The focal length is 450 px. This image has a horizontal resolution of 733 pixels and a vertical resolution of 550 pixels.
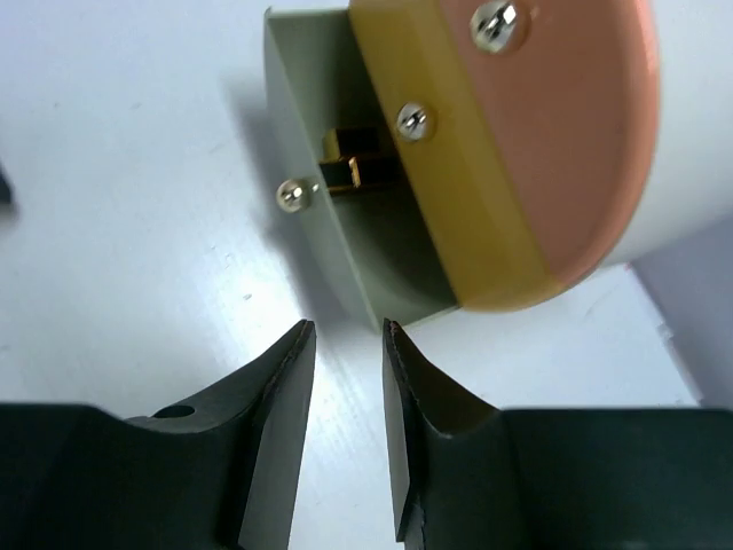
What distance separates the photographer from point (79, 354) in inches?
11.44

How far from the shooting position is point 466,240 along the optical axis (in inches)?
9.68

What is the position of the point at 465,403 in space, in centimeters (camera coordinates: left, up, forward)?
(-1.8, -2.2, 8.2)

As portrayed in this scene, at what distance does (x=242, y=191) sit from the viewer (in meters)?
0.347

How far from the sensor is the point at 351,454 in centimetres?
33.2

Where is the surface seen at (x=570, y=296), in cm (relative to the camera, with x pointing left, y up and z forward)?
(-19.6, -1.4, 42.9)

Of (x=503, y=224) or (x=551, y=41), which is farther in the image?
(x=503, y=224)

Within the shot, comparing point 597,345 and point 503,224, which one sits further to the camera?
point 597,345

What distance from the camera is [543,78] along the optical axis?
0.572 feet

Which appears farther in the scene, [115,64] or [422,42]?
[115,64]

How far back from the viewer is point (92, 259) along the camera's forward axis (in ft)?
0.999

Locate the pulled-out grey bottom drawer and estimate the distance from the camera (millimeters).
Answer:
(315,172), 268 millimeters

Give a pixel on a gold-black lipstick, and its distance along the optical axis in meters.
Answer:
[349,160], 0.329 meters

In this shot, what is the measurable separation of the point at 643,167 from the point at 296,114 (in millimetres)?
190

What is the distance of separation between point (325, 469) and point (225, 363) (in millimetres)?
105

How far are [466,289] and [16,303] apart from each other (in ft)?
0.935

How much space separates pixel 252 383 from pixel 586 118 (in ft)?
0.494

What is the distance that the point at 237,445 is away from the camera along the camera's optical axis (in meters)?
0.065

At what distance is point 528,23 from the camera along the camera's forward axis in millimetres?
172
